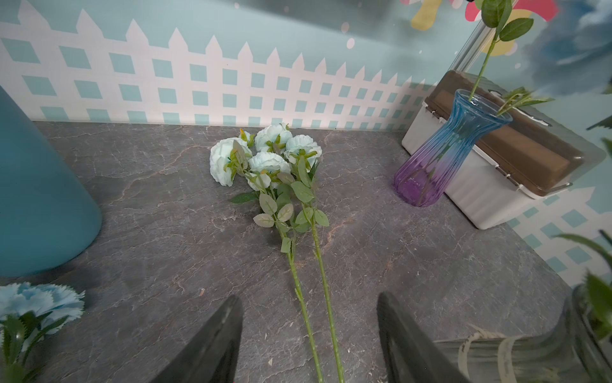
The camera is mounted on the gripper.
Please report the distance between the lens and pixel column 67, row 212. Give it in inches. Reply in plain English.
Pixel column 67, row 212 sits 8.7 inches from the camera.
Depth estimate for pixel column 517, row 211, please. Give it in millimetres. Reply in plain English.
The z-distance from the camera to pixel column 517, row 211 is 456 millimetres.
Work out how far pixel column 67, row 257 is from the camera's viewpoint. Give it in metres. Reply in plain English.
The estimated depth of pixel column 67, row 257 from the camera is 0.240 metres.
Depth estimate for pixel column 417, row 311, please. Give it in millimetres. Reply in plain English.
The camera sees pixel column 417, row 311 at a depth of 328 millimetres.
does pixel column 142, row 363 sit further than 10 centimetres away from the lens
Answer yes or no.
yes
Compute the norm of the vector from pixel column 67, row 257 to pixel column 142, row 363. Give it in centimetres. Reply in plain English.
Measured point to point, pixel column 67, row 257 and pixel column 142, row 363 are 14.1 centimetres apart.
